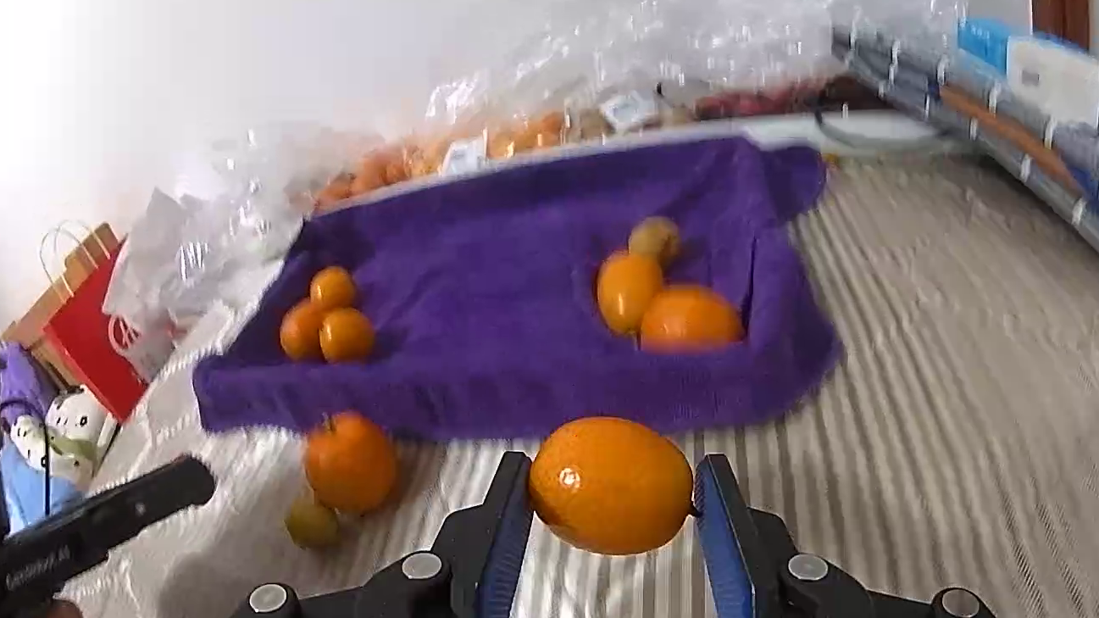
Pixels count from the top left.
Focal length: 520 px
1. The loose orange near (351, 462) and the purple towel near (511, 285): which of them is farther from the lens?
the purple towel
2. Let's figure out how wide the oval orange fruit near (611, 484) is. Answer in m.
0.03 metres
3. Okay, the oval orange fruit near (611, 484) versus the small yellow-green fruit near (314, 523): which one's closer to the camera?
the oval orange fruit
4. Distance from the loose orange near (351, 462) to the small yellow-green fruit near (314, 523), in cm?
4 centimetres
